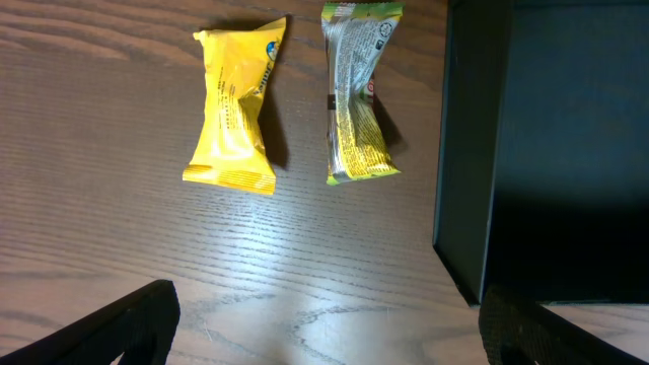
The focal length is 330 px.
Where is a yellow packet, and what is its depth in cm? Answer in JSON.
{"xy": [228, 163], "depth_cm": 22.3}
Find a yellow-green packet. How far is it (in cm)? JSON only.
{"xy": [359, 24], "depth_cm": 20.0}
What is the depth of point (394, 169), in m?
0.217
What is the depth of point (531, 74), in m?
0.230
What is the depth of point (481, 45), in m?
0.183
